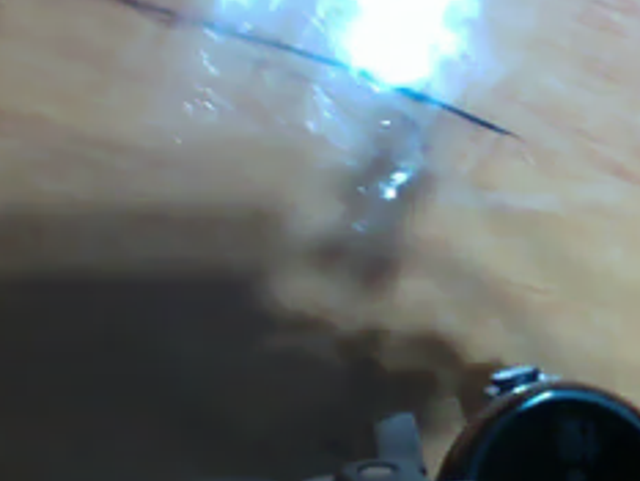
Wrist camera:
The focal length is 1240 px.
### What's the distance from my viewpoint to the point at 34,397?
approx. 44.0 cm

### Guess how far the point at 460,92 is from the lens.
approx. 43.7 cm

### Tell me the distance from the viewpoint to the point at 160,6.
approx. 42.7 cm

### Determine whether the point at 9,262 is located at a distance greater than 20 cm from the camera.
yes

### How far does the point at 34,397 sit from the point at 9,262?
approx. 4.8 cm

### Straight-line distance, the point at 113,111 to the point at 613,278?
approx. 18.8 cm

